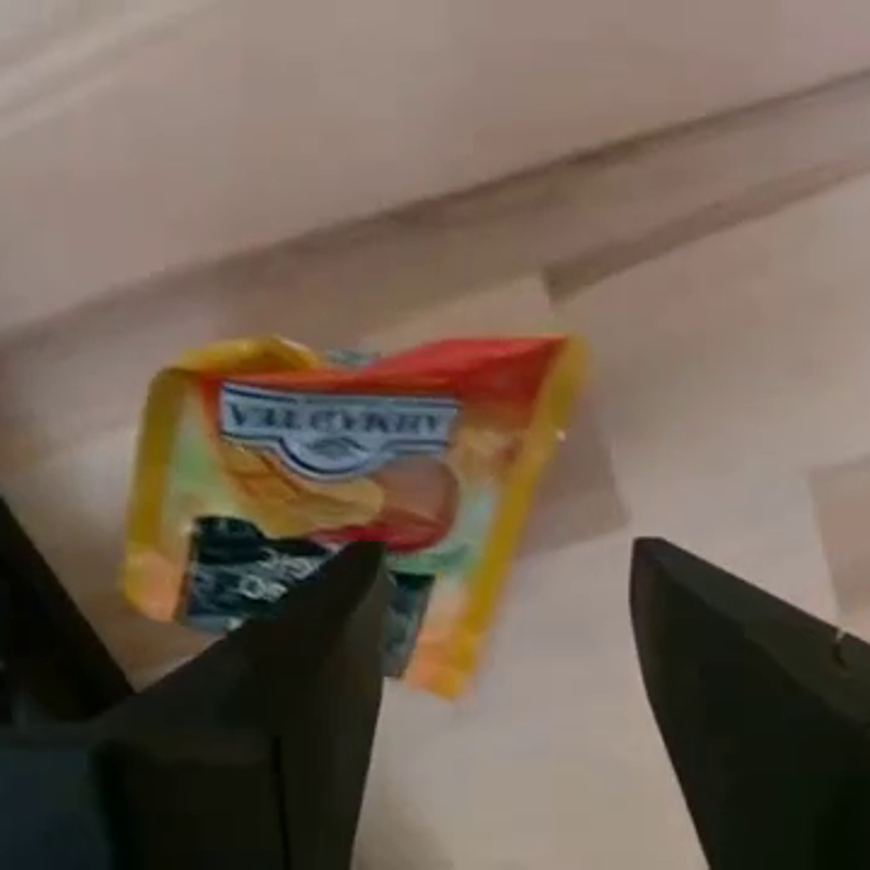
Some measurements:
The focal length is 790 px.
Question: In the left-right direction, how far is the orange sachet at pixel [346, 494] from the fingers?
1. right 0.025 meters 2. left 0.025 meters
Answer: 2

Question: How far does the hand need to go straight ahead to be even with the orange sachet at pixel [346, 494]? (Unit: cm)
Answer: 1.7 centimeters.

